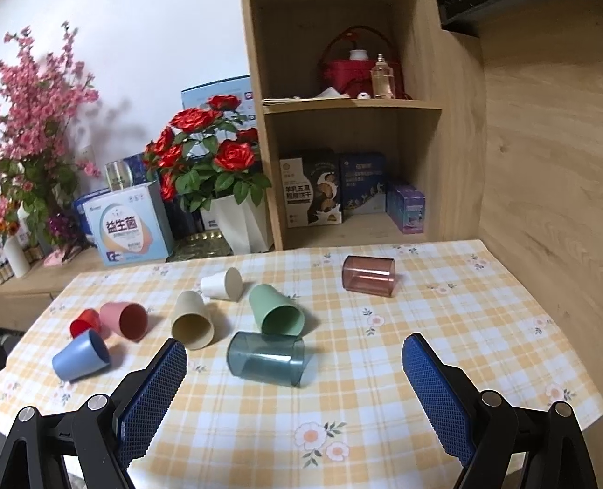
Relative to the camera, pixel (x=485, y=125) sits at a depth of 0.55 metres.
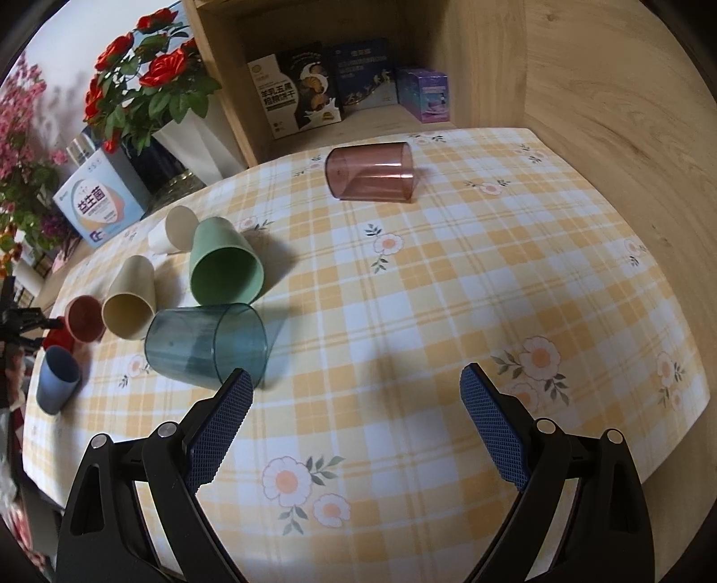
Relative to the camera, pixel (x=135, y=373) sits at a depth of 0.23 metres.
